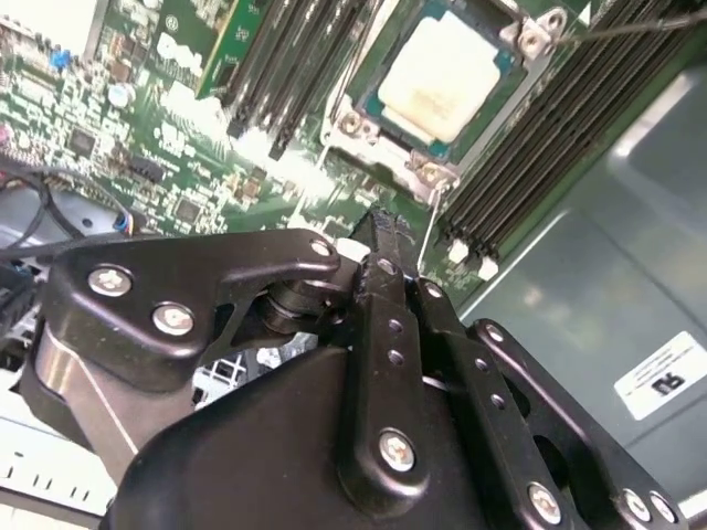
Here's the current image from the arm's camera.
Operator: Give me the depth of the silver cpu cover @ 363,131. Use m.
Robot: 0.206 meters
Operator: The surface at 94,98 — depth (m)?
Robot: 0.202 meters
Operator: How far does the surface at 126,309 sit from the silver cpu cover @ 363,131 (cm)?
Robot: 16.1 centimeters
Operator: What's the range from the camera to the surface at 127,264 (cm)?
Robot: 7.4 centimeters
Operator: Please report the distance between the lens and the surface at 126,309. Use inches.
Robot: 2.6 inches
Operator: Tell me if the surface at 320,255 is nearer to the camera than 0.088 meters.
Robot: no
